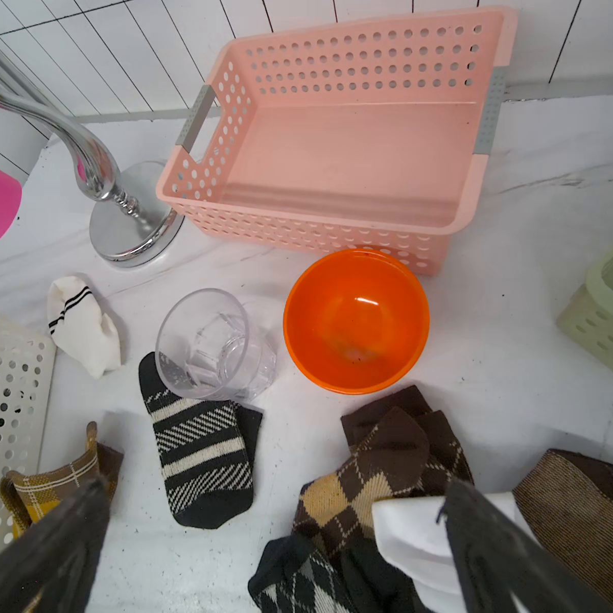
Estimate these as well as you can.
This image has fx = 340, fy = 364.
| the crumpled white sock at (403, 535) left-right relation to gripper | right |
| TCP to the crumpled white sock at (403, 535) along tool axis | 72 millimeters |
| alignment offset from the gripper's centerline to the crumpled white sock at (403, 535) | right: 80 millimeters; down: 130 millimeters |
